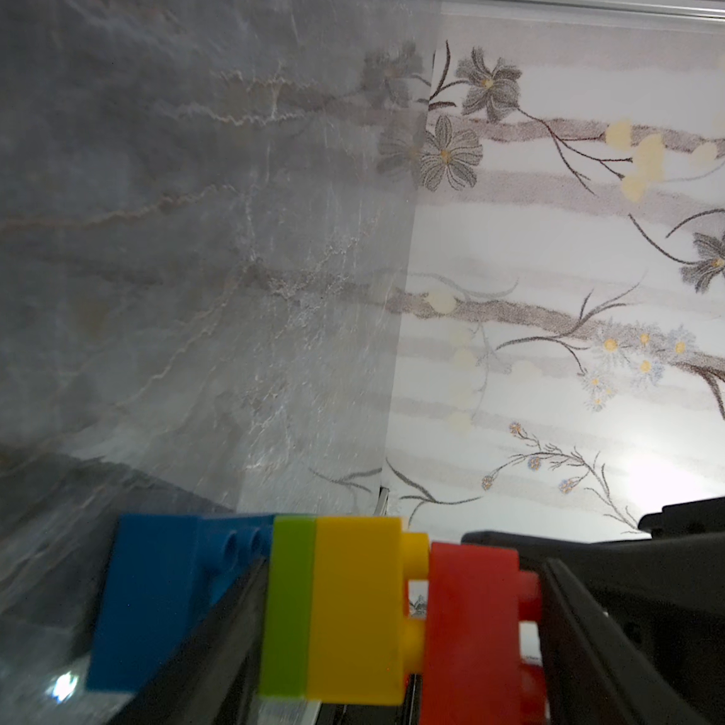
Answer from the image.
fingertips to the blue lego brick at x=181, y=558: 0.05 meters
